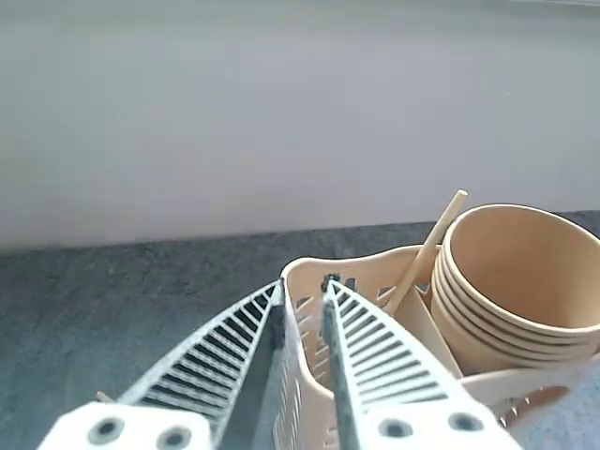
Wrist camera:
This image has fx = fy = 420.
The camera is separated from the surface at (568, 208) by 521 mm.
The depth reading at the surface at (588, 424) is 315 mm.
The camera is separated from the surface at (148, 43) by 313 mm.
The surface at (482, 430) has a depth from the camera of 73 mm.
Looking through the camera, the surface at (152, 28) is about 307 mm away.
